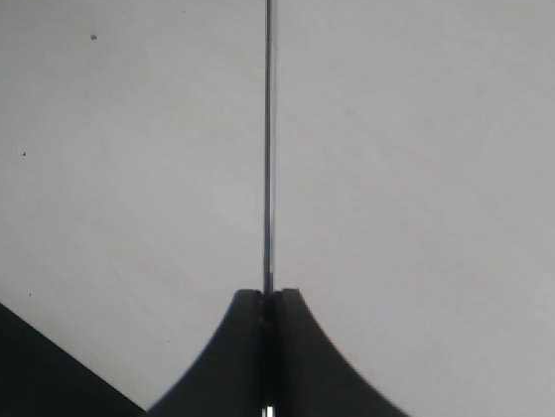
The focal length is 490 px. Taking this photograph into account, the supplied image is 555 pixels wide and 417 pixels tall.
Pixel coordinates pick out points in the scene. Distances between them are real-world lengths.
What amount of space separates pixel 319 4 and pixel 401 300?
153 millimetres

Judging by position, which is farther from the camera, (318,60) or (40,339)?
(40,339)

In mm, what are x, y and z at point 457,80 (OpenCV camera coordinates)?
(84, -60, 230)

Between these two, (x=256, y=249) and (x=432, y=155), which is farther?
(x=256, y=249)

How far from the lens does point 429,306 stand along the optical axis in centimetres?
25.2

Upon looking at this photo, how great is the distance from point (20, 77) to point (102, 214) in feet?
0.290

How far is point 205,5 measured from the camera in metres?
0.244

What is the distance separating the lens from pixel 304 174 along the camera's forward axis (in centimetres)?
25.1

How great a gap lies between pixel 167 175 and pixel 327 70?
10.1cm

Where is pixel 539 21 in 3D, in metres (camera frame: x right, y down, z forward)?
(0.116, -0.083, 0.220)

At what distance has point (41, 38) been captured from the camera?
262 millimetres

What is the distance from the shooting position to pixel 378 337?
10.23 inches

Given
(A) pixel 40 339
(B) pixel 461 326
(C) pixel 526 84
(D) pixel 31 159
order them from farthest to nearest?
1. (A) pixel 40 339
2. (D) pixel 31 159
3. (B) pixel 461 326
4. (C) pixel 526 84

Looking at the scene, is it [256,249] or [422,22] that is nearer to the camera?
[422,22]

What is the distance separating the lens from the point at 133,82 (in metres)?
0.258

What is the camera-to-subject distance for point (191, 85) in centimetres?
25.3

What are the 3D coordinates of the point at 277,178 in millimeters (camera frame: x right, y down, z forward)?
(0, -16, 254)

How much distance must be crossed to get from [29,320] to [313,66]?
8.81 inches

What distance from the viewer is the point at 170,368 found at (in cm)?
28.5

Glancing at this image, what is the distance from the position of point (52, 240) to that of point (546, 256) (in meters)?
0.262

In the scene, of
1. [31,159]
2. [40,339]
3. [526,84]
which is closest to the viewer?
[526,84]

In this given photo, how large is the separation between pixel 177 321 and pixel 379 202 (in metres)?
0.131

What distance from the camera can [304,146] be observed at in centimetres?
24.8
